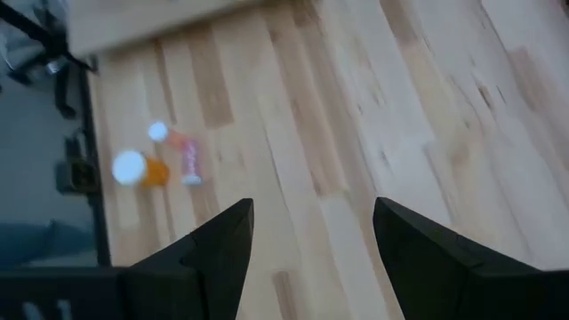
Estimate how much forward motion is left before the fingertips draw even with the white cap near (129, 164). Answer in cm. No need to be exact. Format: JSON -> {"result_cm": 25}
Is the white cap near (129, 164) located on the left relative to the gripper in this image? Format: JSON -> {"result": true}
